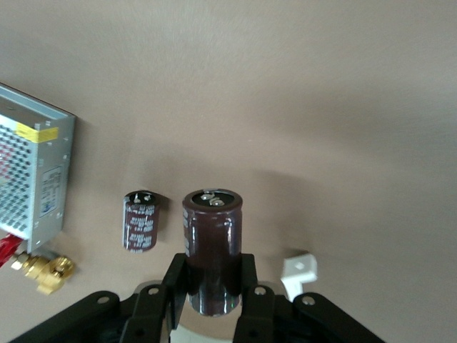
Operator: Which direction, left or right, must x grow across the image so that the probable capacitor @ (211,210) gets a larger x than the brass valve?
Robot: Right
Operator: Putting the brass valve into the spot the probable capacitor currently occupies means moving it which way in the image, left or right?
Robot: Right
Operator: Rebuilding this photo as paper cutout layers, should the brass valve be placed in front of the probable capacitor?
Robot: No
